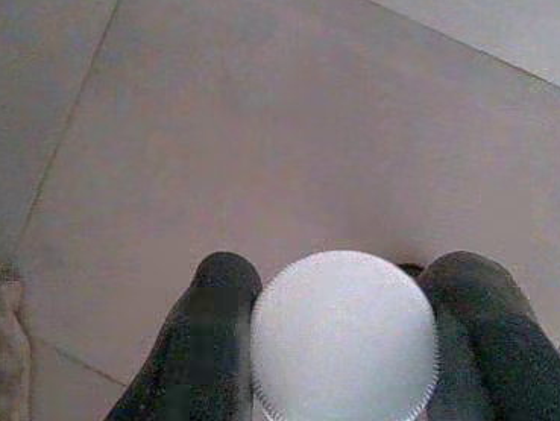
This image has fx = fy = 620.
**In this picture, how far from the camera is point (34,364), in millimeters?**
About 716 mm from the camera.

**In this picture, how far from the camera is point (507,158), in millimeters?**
About 626 mm from the camera.

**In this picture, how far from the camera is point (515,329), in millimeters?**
About 75 mm from the camera.

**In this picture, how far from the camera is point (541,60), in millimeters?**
About 573 mm from the camera.

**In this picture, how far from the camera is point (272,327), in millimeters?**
About 85 mm from the camera.

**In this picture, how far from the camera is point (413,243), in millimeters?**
About 639 mm from the camera.

